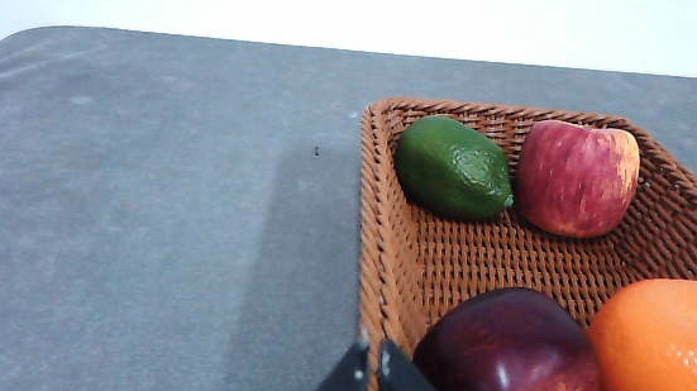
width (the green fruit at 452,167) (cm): 5.7
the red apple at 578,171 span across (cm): 6.9
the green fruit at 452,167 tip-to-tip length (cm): 8.0
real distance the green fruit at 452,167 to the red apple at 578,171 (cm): 7.2
